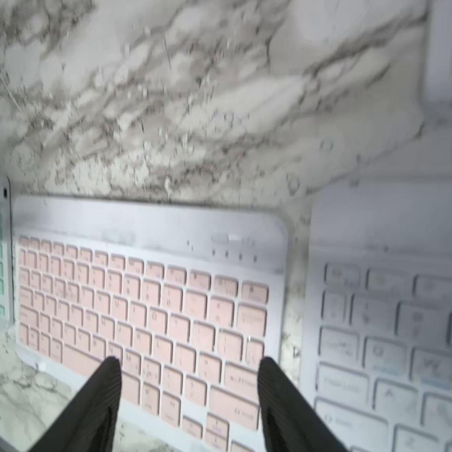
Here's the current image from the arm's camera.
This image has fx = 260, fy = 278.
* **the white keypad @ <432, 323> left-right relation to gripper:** Right.
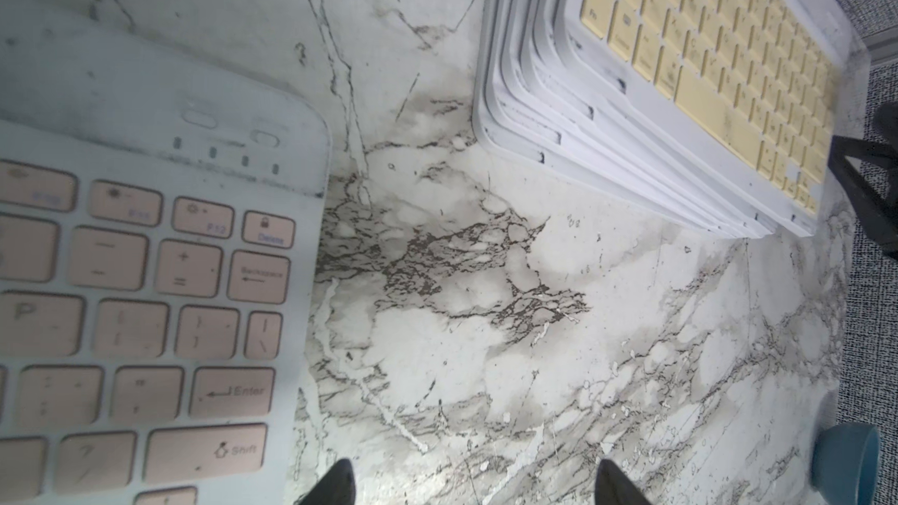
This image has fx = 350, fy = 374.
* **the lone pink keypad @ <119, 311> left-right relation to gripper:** Left.
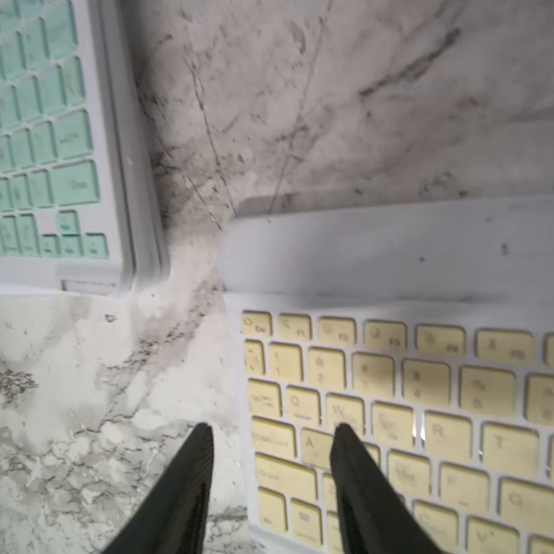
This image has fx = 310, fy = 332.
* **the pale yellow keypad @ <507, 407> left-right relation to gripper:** Right.
